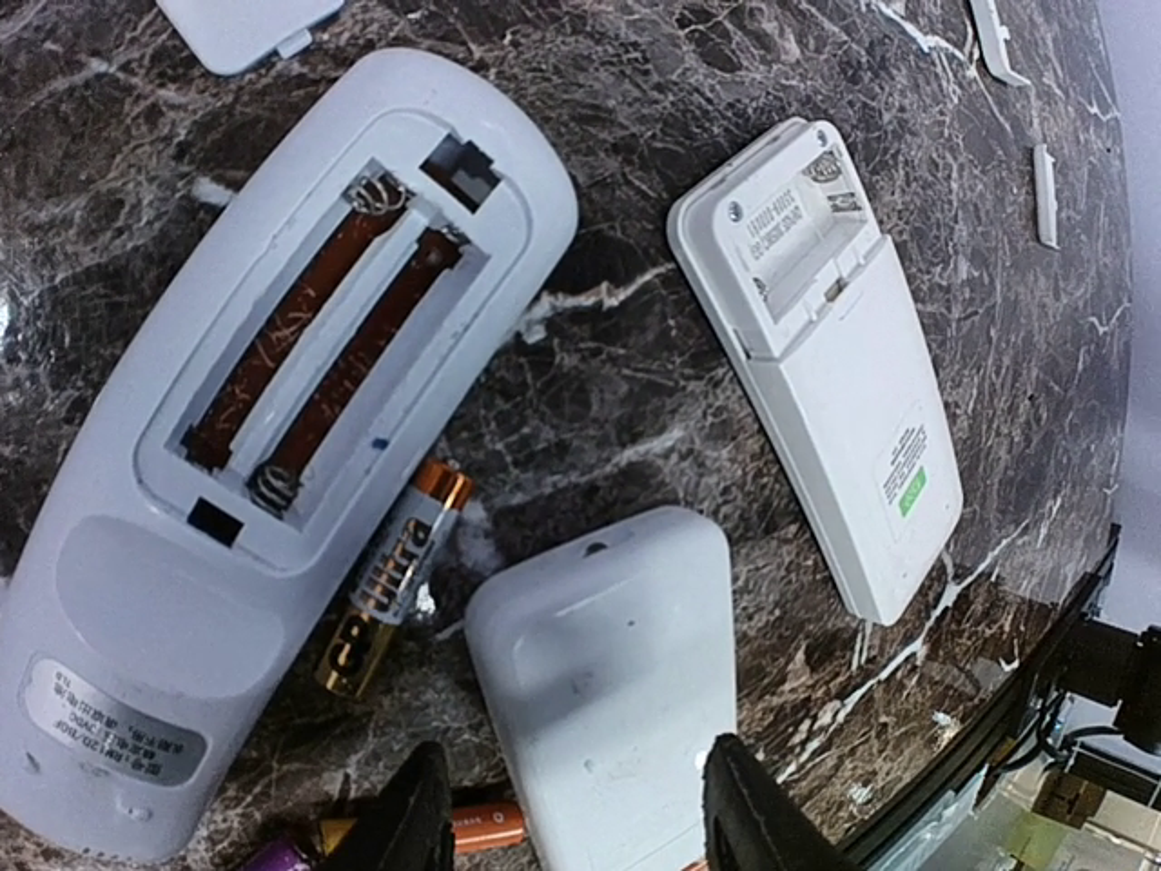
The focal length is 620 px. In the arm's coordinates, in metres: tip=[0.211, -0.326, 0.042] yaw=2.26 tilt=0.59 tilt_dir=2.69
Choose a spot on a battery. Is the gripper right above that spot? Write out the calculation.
Battery: at (418, 527)
Going straight down, the gripper lands at: (544, 731)
Error right in the picture ≈ -0.016 m
Error up in the picture ≈ 0.040 m
Picture right, in the arm's axes = (cos(yaw), sin(yaw)) = (cos(2.26), sin(2.26)) = (-0.636, 0.772)
Picture up, in the arm's axes = (-sin(yaw), cos(yaw)) = (-0.772, -0.636)
Move = error right · picture right + error up · picture up = -0.016 · (-0.636, 0.772) + 0.040 · (-0.772, -0.636) = (-0.021, -0.038) m
New position = tip + move = (0.211, -0.326) + (-0.021, -0.038) = (0.190, -0.364) m
Distance to move = √((-0.021)² + (-0.038)²) = 0.043 m
Lined up (within 0.02 m)? 0.043 ≥ 0.02, so no
